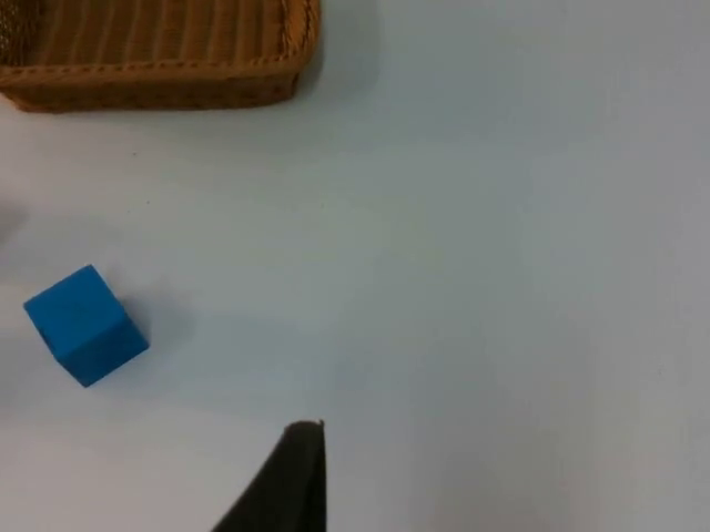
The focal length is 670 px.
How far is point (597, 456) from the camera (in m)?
0.42
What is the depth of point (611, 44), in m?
0.60
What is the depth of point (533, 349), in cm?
45.8
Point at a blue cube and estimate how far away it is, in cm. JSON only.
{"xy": [85, 324], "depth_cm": 42.3}
